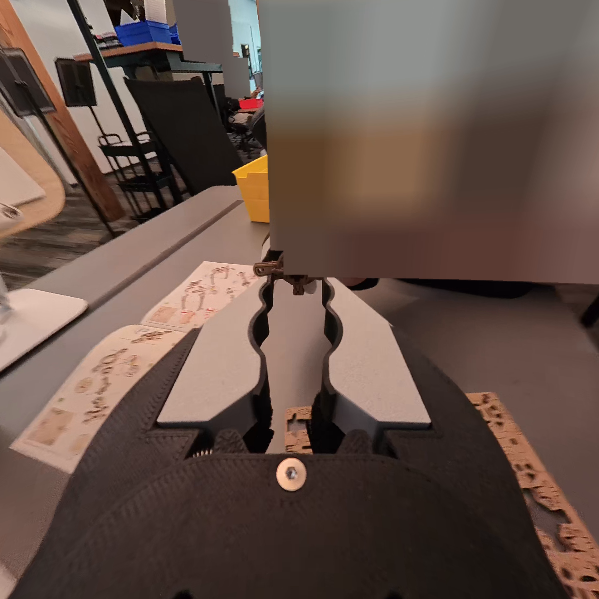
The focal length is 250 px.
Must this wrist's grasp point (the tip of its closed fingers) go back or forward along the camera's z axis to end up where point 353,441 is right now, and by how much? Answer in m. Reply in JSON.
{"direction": "back", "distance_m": 0.094}

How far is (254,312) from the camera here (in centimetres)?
10.3

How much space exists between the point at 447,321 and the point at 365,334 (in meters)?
0.246

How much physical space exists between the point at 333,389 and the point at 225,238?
0.477 meters

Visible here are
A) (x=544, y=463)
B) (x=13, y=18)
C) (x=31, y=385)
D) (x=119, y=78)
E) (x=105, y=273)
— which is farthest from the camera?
(x=119, y=78)

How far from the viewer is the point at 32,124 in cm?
309.9

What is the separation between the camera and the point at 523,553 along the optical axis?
4.3 cm

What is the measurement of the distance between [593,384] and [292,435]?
0.265 meters

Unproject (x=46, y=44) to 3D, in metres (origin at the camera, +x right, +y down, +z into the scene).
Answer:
(-3.295, -3.320, 3.275)

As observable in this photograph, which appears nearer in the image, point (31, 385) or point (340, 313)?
point (340, 313)

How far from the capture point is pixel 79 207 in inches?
120.55

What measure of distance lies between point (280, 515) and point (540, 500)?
8.50 inches

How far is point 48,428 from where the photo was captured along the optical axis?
0.712ft

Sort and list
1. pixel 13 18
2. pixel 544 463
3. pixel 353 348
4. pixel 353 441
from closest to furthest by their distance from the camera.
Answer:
pixel 353 441
pixel 353 348
pixel 544 463
pixel 13 18

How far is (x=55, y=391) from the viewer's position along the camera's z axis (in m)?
0.251

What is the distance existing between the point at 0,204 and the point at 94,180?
2.878 meters

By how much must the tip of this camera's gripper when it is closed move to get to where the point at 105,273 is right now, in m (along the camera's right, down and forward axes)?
(-0.327, -0.030, 0.271)

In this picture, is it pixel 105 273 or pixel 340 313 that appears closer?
pixel 340 313

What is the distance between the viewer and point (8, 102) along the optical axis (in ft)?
5.200

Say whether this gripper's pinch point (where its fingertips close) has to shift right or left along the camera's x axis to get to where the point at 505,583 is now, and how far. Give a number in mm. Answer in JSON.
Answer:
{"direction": "right", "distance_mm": 32}

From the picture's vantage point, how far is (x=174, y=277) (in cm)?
39.9

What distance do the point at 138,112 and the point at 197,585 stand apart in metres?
5.789

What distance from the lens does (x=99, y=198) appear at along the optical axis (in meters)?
2.472

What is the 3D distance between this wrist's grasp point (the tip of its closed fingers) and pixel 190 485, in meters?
0.117

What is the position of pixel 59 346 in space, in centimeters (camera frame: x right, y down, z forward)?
(-28.6, 5.6, 29.9)

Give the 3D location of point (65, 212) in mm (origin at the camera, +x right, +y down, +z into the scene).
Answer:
(-2737, -1015, 2946)

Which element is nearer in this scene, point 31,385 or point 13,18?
point 31,385
